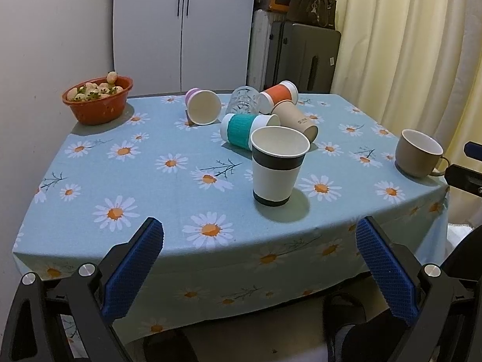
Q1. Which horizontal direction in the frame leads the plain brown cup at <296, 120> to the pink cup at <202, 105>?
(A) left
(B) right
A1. A

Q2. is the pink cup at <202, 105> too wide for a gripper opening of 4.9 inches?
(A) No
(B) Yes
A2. A

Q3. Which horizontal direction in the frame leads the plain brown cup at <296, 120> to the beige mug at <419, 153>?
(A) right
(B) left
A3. A

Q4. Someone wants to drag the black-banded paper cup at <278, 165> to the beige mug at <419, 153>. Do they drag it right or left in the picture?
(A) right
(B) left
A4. A

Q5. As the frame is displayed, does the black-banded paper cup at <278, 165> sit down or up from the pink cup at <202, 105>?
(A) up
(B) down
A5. B

